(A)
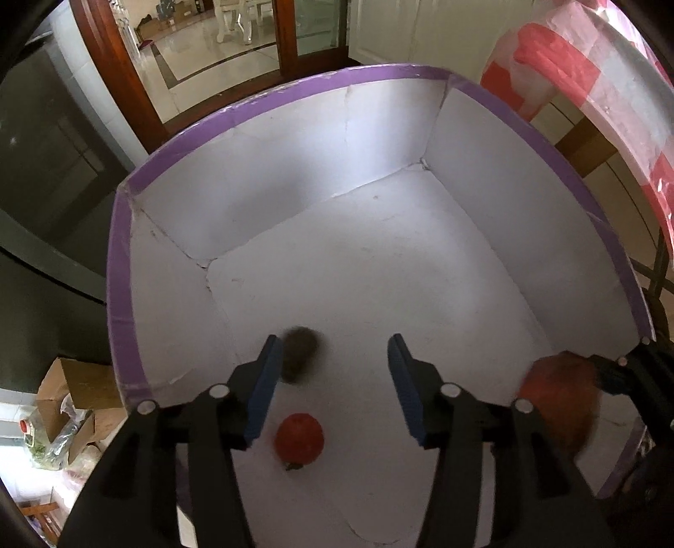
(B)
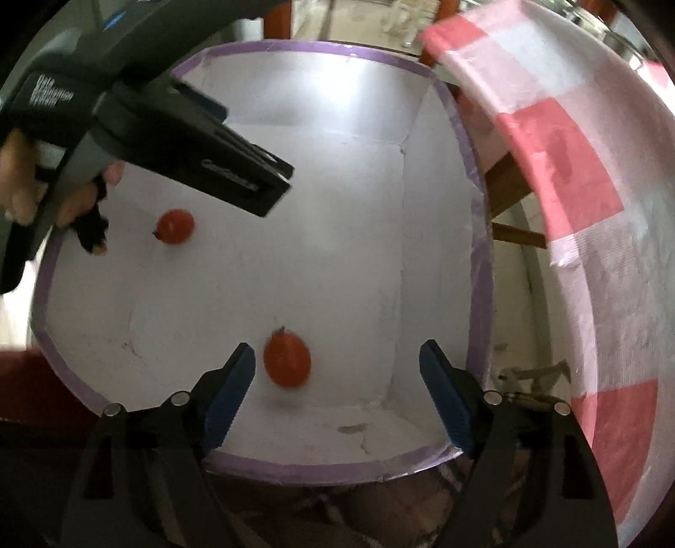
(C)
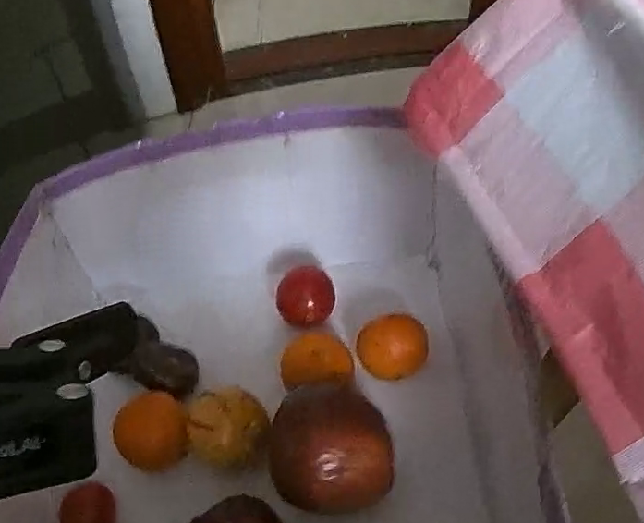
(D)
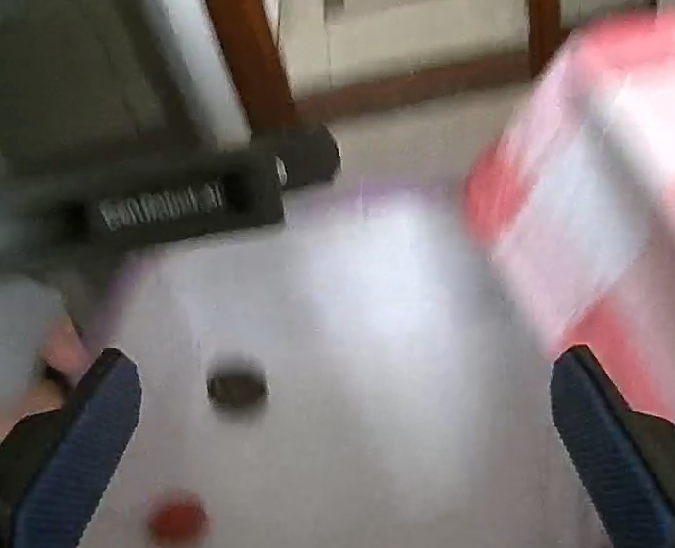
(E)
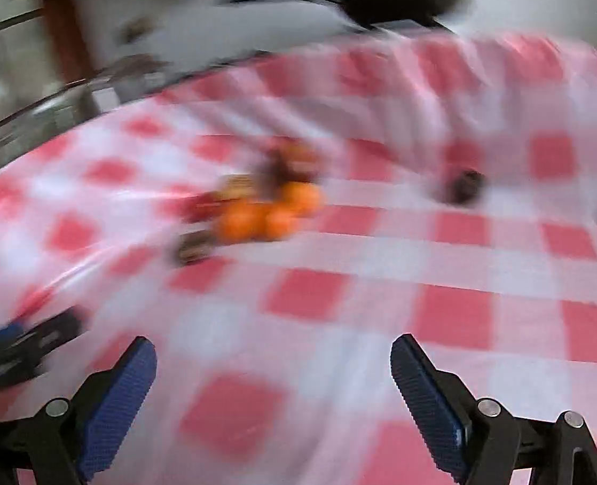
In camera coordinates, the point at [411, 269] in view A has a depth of 20.3 cm.
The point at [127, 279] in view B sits 17.5 cm from the camera.
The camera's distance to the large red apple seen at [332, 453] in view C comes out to 23.8 cm.
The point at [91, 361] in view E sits 22.3 cm from the camera.
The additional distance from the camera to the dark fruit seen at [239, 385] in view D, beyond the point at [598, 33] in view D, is 19.5 cm.
